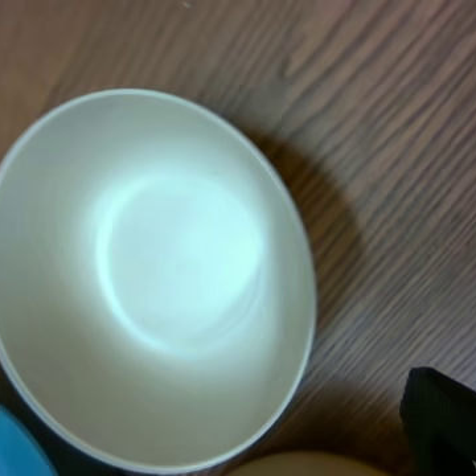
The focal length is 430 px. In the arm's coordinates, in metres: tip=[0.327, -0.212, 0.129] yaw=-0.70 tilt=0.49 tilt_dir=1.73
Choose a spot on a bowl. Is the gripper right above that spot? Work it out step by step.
Bowl: at (146, 271)
Going straight down, the gripper lands at: (292, 280)
Gap right in the image ~ -0.086 m
Gap up in the image ~ -0.005 m, after correcting for the viewing angle (in raw pixels, the point is above the landing spot)
Image right, in the arm's axes = (cos(yaw), sin(yaw)) = (cos(-0.70), sin(-0.70)) = (0.765, -0.644)
Image up, in the arm's axes = (-sin(yaw), cos(yaw)) = (0.644, 0.765)
Move = gap right * image right + gap up * image up = -0.086 * (0.765, -0.644) + (-0.005) * (0.644, 0.765) = (-0.069, 0.052) m
New position = tip + move = (0.327, -0.212) + (-0.069, 0.052) = (0.258, -0.160) m
Distance to move = sqrt((-0.069)**2 + 0.052**2) = 0.086 m
Lined up (within 0.02 m)? 0.086 >= 0.02, so no
